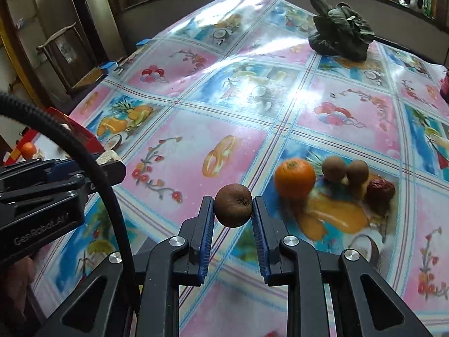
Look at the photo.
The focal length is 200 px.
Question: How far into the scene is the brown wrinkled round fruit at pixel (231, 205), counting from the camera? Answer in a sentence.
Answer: The camera is separated from the brown wrinkled round fruit at pixel (231, 205) by 108mm.

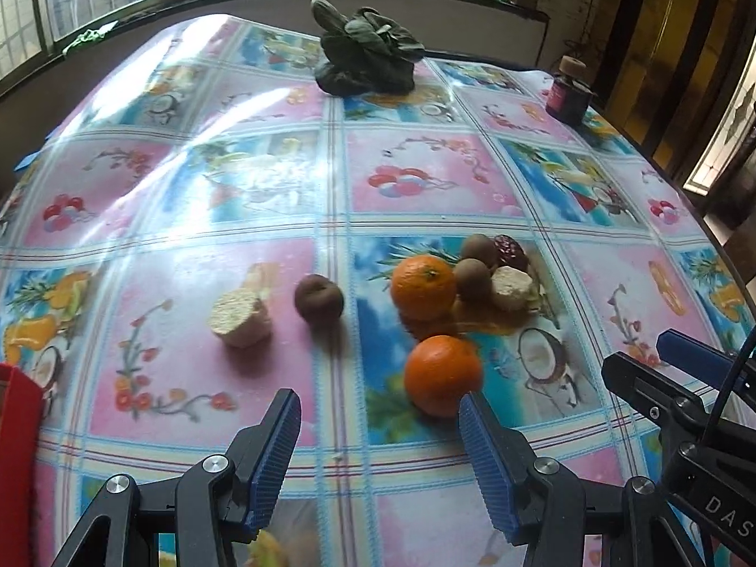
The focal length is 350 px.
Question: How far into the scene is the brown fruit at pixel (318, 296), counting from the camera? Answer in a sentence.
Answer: The camera is separated from the brown fruit at pixel (318, 296) by 159mm.

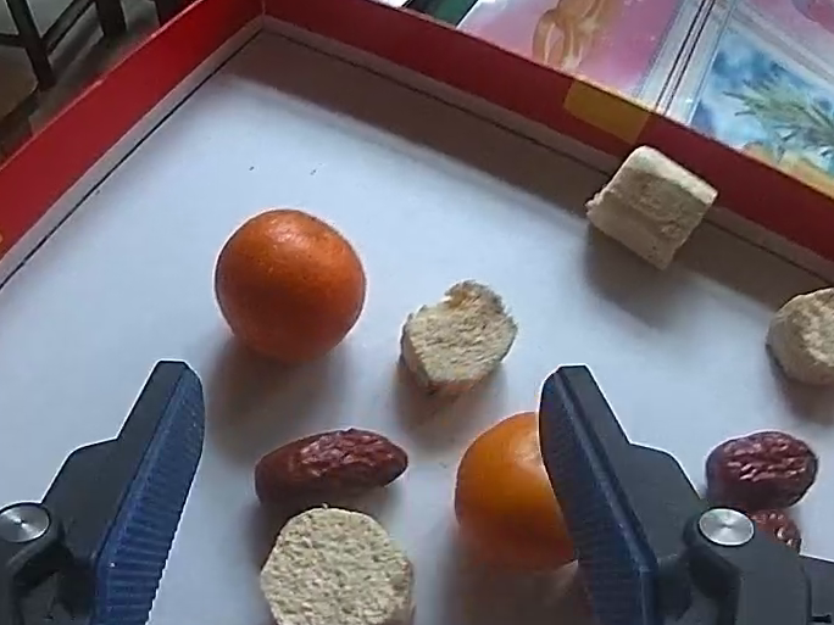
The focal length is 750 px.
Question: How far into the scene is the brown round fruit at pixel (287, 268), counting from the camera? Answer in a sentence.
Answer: The camera is separated from the brown round fruit at pixel (287, 268) by 159mm.

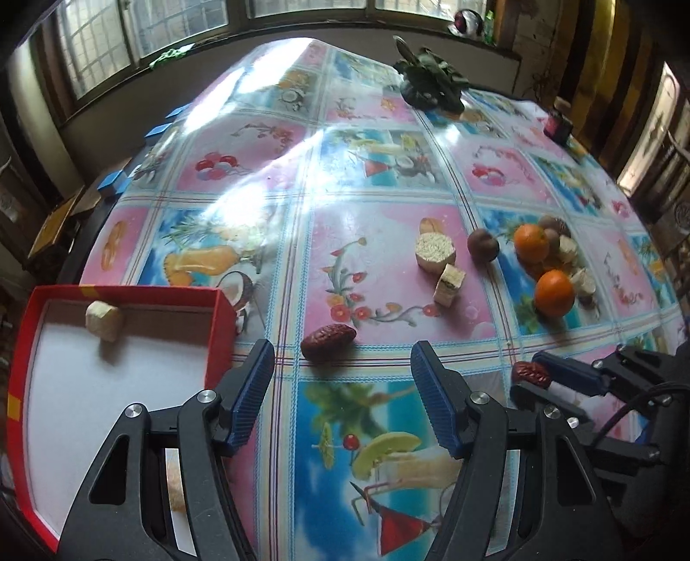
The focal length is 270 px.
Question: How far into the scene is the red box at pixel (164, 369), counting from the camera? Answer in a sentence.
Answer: The camera is separated from the red box at pixel (164, 369) by 135mm.

